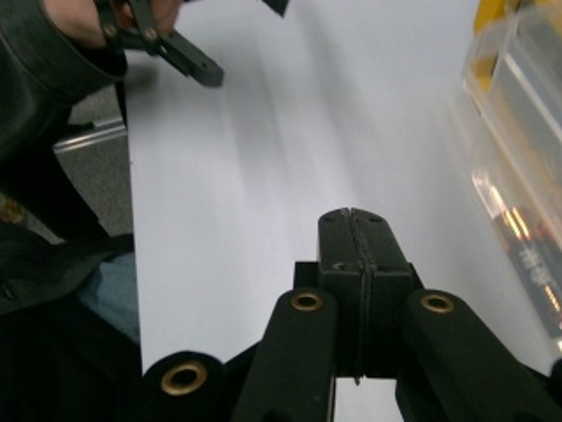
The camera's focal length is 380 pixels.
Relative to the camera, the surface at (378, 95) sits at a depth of 349 mm.
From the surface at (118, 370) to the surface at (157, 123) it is 224 mm.
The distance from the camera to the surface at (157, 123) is 376 mm.
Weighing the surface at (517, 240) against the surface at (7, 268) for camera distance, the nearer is the surface at (517, 240).
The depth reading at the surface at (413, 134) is 323 mm.
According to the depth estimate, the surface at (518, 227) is 270 mm from the camera.
